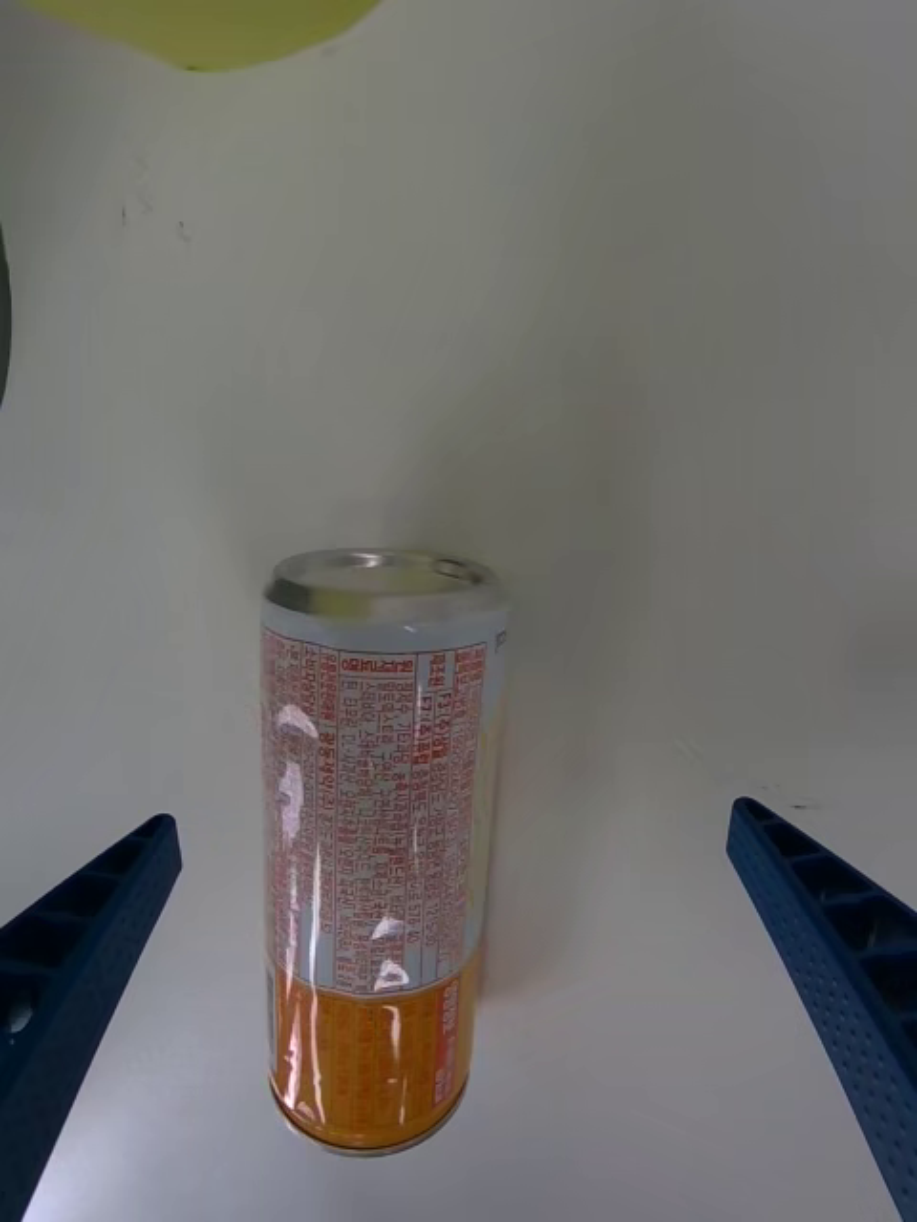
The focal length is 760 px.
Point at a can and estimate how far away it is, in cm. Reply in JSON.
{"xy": [384, 860], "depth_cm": 15.0}
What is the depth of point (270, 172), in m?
0.18
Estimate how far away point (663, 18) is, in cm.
13.8
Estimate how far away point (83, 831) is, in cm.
26.9
